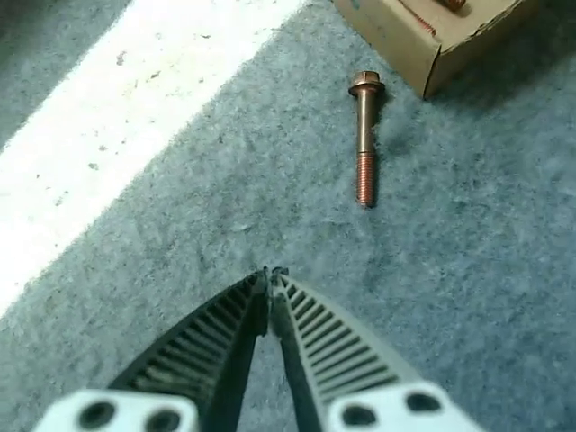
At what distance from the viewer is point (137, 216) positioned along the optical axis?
0.257 m

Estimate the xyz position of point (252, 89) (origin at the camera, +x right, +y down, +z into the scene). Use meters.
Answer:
(-0.022, -0.079, 0.254)

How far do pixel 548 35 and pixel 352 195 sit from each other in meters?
0.138

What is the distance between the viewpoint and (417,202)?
22.2 cm

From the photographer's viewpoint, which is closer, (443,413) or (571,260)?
(443,413)

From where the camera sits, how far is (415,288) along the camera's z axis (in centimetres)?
21.6

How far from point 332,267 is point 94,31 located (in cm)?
23.5

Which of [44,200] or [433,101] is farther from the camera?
[44,200]

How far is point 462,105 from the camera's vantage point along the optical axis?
0.225 m

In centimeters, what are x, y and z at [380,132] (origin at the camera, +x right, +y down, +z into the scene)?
(5.3, -4.8, 23.2)

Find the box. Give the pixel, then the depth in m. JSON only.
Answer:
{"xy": [423, 46], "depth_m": 0.188}

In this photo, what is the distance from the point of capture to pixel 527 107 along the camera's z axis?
218 mm

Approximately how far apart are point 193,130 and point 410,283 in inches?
6.30

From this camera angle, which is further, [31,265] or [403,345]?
[31,265]

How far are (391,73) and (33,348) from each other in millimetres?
278

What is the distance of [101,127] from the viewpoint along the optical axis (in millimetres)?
273

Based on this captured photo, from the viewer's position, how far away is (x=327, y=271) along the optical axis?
0.227 meters

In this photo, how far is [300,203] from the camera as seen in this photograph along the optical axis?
0.774ft
